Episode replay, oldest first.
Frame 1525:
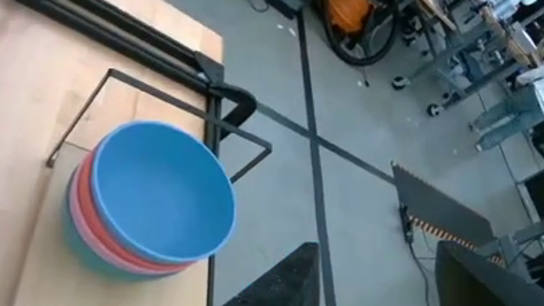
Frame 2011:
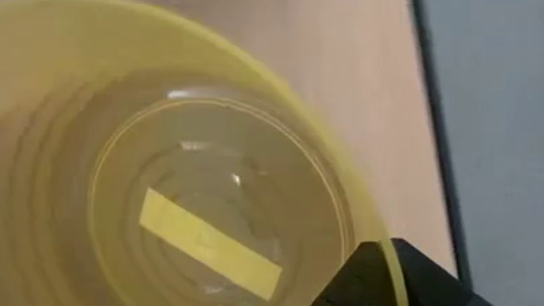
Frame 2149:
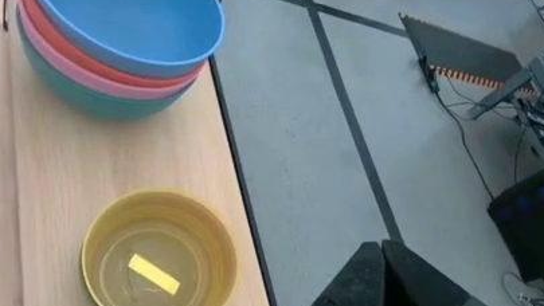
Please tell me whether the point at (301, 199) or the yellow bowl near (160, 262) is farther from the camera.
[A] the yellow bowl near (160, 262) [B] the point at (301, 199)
B
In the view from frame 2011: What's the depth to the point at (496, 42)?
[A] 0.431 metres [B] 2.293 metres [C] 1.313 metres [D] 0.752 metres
C
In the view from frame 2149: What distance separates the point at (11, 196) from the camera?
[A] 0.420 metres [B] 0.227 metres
A
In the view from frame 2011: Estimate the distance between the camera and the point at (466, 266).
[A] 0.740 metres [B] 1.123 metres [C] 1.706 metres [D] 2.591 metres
B
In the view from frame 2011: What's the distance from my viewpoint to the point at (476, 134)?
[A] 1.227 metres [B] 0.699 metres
A
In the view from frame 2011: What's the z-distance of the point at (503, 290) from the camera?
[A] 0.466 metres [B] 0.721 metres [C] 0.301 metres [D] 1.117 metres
D
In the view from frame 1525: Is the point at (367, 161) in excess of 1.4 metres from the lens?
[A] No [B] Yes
B
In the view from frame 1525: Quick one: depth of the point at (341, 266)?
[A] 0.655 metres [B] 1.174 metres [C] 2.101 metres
C
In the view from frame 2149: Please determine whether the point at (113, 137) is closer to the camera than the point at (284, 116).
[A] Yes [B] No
A
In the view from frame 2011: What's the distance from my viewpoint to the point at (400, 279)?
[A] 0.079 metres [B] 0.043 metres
A
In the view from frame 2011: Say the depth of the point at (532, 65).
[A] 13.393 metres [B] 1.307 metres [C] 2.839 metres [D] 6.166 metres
B
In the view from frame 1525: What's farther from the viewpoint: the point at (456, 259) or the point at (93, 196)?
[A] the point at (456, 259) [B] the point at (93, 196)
B
